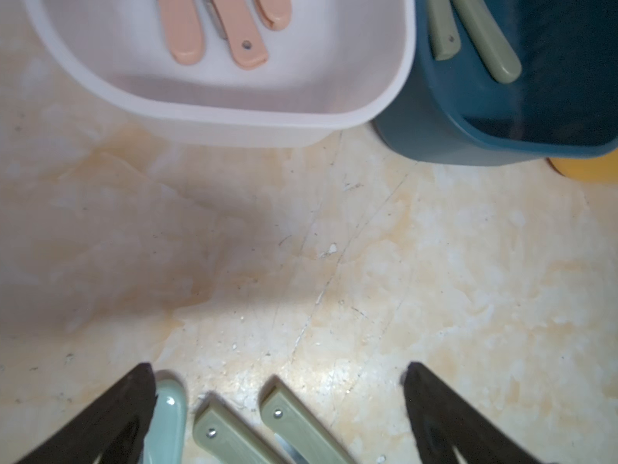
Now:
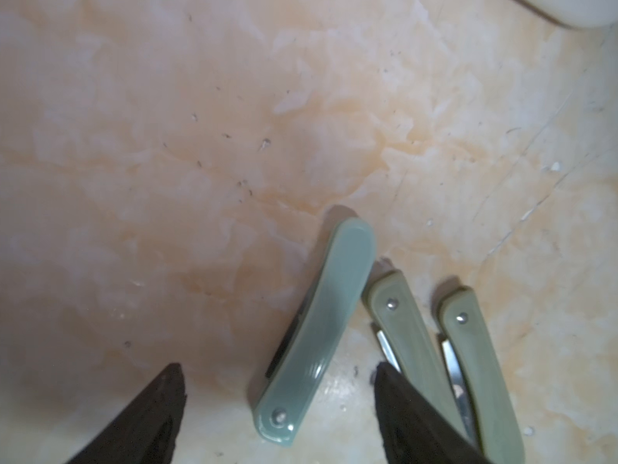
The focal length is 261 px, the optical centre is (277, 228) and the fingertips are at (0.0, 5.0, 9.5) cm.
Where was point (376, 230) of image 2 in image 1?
[189, 375]
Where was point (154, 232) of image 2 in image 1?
out of view
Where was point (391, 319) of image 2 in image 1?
[215, 445]
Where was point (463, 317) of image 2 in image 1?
[280, 411]
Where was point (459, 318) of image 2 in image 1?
[278, 412]
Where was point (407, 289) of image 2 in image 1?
[226, 410]
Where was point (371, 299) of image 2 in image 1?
[194, 436]
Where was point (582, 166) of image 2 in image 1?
[357, 236]
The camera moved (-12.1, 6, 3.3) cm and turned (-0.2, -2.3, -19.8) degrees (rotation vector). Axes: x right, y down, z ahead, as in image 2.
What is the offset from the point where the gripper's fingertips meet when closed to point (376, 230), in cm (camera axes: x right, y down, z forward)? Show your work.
Same point in image 1: (189, 375)
Lens distortion: small
Without the rotation = (189, 375) rotated by (0.2, 2.3, 19.8) degrees = (157, 335)
Parallax in x = 157 - 376 = -219 px
Pixels from centre = 157 - 277 = -120 px
Depth = (focal length * move right - pixels from centre * move ahead) / parallax = (261 * (-12.1) - (-120) * 3.3) / (-219) = (-3158.1 - (-396)) / (-219) = -2762.1 / (-219) = 12.6 cm
Right of the camera = (x - centre x) * depth / focal length = (376 - 277) * 12.6 / 261 = 4.8 cm
Down from the camera = (y - centre y) * depth / focal length = (230 - 228) * 12.6 / 261 = 0.1 cm
From the fingertips = (right, down, depth) - fingertips = (4.8, 0.1, 12.6) - (0.0, 5.0, 9.5) = (4.8, -4.9, 3.1) cm
Would closing now pinch that exact spot? no
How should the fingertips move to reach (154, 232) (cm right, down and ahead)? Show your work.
Same point in image 1: out of view, so can't triangulate
Estimated depth ≈ 10.9 cm
Right of the camera = (x - centre x) * depth / focal length = (154 - 277) * 10.9 / 261 = -5.1 cm
Down from the camera = (y - centre y) * depth / focal length = (232 - 228) * 10.9 / 261 = 0.2 cm
From the fingertips = (right, down, depth) - fingertips = (-5.1, 0.2, 10.9) - (0.0, 5.0, 9.5) = (-5.1, -4.8, 1.4) cm
Would closing now pinch that exact spot? no
